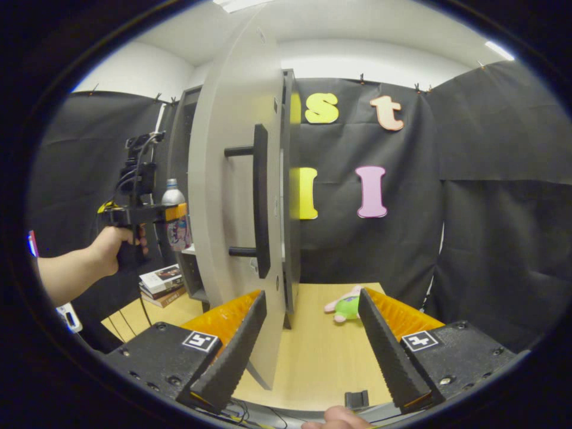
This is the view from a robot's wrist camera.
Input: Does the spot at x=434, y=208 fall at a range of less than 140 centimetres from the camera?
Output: yes
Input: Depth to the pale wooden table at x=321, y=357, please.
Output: 39.2 centimetres
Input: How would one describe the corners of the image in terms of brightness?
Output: Dark, almost black
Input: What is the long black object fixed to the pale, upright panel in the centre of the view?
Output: A door handle
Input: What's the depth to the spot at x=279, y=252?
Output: 47.1 centimetres
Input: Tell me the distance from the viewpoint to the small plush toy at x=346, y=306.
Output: 55.1 centimetres
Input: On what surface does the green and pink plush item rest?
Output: The green and pink plush item rests on the pale wooden table.
